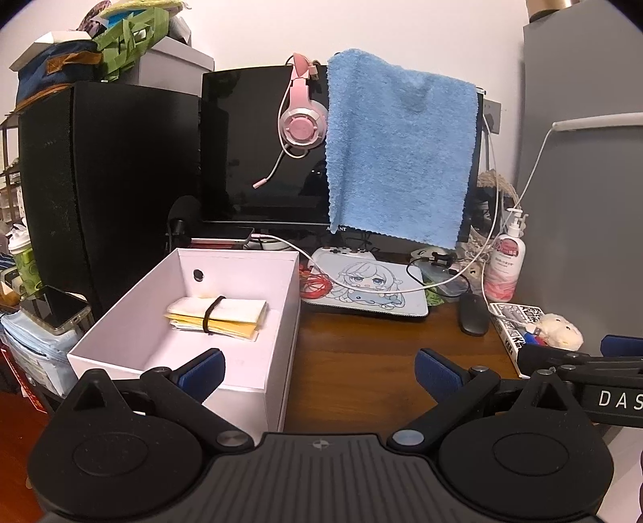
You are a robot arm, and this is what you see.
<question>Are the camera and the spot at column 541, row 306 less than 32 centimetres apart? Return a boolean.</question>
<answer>False</answer>
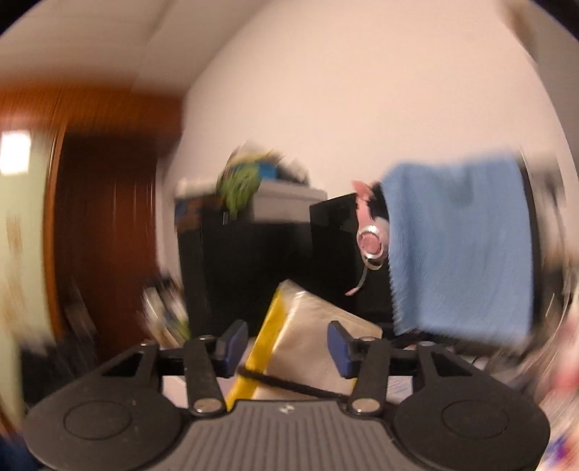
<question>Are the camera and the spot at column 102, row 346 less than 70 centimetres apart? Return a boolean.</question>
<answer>False</answer>
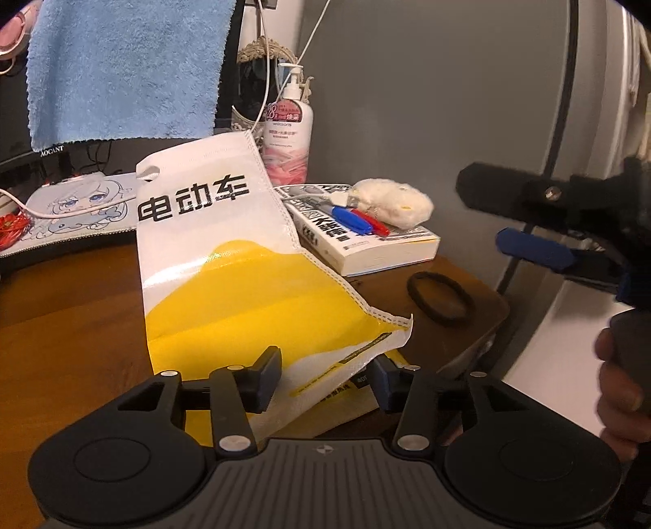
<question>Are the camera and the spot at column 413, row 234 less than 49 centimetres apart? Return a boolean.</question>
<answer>True</answer>
